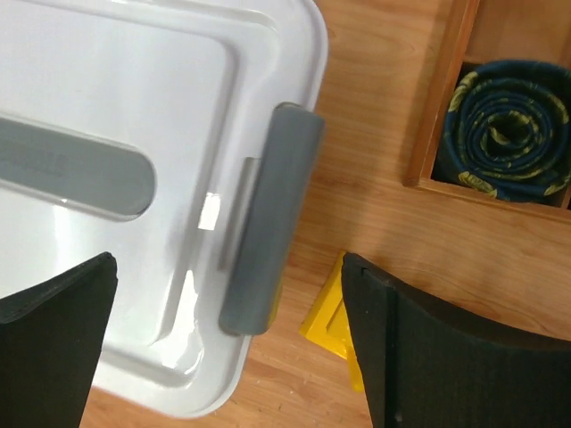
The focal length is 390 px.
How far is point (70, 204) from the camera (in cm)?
18.2
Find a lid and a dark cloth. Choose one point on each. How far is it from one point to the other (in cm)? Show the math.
Lid: at (72, 113), depth ≈ 18.0 cm
Dark cloth: at (518, 113), depth ≈ 24.9 cm
Offset in the image plane ≈ 26.2 cm
Depth offset = 24.9 − 18.0 = 6.9 cm
Distance = √(offset in the image plane² + depth offset²) = √(26.2² + 6.9²) = 27.1 cm
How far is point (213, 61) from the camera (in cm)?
16.6
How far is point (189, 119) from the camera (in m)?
0.170
